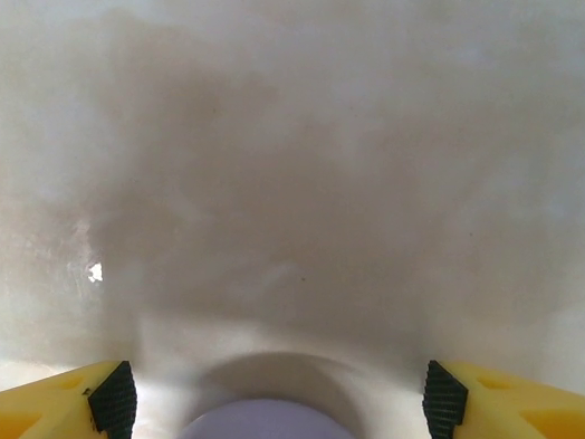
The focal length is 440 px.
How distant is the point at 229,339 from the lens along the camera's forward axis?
9.5 centimetres

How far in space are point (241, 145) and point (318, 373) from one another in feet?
0.171

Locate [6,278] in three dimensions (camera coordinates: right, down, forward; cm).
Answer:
(-6.2, 1.3, 9.3)

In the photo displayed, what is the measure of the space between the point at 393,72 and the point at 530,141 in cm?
2.8

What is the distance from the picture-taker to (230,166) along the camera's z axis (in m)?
0.083

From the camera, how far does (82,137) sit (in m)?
0.082

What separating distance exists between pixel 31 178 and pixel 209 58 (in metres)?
0.043

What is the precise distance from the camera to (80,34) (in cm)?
7.6

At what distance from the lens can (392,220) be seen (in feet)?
0.279

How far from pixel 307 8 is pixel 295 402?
0.081 m

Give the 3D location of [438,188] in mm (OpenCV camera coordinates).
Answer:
(27, -6, 83)

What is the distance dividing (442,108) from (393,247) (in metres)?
0.027

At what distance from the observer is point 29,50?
77mm

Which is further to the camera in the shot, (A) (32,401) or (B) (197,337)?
(B) (197,337)

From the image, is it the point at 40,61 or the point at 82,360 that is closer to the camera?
the point at 40,61

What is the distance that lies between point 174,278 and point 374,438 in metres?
0.059

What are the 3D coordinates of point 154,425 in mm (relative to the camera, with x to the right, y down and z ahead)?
(-33, 49, 103)

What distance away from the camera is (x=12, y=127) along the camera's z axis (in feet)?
0.269

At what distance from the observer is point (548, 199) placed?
0.082 m

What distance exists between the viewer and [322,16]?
0.074 m
